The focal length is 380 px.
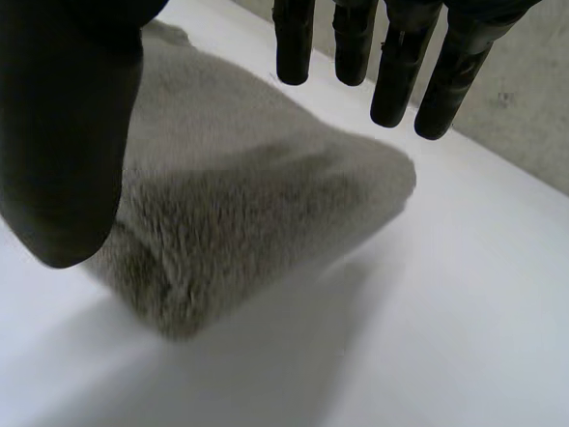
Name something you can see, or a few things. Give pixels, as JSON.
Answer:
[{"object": "towel", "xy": [254, 217]}]

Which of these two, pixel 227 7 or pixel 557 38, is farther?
pixel 227 7

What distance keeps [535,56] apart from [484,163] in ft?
0.558

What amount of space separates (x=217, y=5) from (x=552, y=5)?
1.722 ft

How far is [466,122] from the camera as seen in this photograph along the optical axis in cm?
60.7

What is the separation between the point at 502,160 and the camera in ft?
1.894

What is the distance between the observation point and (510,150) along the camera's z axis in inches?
23.00

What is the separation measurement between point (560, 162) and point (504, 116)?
0.102 m

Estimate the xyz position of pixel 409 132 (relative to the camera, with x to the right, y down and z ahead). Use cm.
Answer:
(16.4, -10.6, 50.3)

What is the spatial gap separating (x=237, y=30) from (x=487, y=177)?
0.431m

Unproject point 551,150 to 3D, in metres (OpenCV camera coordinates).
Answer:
(0.389, -0.092, 0.555)

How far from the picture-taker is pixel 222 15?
0.643 metres

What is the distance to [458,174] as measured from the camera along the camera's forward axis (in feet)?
1.470

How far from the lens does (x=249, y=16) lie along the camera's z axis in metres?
0.723

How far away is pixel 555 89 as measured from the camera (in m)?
0.533

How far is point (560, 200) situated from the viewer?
1.723 feet
